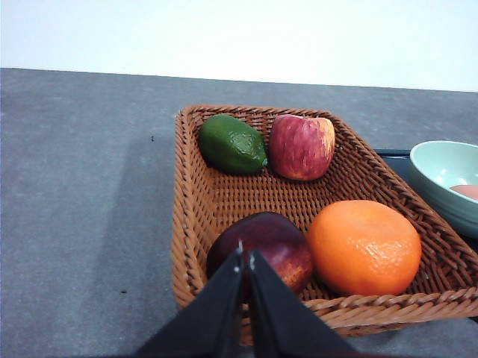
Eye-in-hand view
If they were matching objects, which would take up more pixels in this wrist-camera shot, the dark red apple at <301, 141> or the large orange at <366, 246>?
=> the large orange
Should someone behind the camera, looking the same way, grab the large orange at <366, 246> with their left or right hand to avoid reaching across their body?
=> right
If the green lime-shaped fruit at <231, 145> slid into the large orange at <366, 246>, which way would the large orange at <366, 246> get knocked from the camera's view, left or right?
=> right
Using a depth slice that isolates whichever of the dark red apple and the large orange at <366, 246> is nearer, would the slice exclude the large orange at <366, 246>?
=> no
